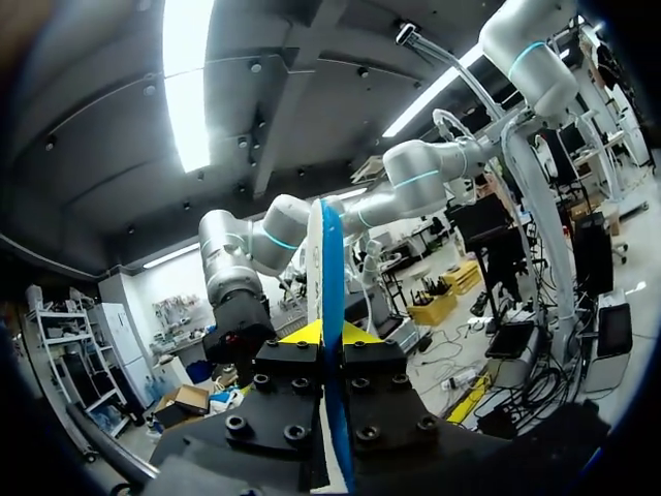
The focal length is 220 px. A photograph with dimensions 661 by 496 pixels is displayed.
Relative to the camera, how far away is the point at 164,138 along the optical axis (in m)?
2.05

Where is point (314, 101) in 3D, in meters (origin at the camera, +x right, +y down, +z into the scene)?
(-0.282, -2.197, 2.905)

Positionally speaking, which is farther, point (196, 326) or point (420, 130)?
point (420, 130)

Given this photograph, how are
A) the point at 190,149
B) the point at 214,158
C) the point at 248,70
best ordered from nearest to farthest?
the point at 190,149 → the point at 248,70 → the point at 214,158

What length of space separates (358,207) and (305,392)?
55.7 centimetres

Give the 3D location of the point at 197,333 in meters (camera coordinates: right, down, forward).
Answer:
(-2.721, 1.837, 3.527)

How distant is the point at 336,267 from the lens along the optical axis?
9.9cm

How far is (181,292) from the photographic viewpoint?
12.354 ft

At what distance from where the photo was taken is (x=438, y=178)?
18.55 inches

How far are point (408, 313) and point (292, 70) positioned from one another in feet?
9.53

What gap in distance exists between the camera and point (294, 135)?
3.55 metres

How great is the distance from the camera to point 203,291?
13.031 ft

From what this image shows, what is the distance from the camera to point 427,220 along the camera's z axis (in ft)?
21.04

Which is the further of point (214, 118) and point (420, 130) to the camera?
point (420, 130)

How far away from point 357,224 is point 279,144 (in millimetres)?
2945

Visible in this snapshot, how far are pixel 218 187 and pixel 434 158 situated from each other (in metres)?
4.33

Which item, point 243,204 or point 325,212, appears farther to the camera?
point 243,204

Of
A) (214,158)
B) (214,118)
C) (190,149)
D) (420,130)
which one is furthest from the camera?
(420,130)

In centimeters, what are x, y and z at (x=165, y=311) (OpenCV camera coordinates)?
(-355.9, 147.8, 349.0)

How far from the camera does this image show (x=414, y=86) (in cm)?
317.2

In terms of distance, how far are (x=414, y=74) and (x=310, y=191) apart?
346.4 cm

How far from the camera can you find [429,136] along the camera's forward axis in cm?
441.5

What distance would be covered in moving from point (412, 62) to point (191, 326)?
20.817 feet
